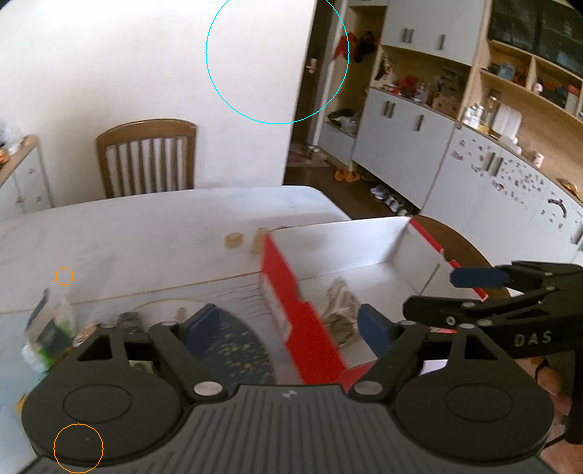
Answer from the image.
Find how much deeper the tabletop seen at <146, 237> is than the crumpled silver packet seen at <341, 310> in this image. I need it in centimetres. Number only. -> 11.6
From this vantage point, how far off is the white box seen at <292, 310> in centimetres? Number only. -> 31.0
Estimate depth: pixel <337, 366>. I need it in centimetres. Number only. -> 22.8
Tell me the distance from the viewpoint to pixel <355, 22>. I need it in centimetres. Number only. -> 223.5
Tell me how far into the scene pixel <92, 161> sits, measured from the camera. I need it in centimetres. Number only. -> 97.2
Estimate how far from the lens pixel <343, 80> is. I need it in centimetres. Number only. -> 268.0
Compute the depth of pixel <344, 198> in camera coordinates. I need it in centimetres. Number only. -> 239.7
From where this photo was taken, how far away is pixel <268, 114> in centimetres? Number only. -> 126.1
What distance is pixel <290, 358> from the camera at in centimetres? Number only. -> 33.7
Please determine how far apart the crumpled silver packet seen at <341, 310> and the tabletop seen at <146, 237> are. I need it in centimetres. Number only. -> 37.2
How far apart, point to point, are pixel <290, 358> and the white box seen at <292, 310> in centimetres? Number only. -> 7.8
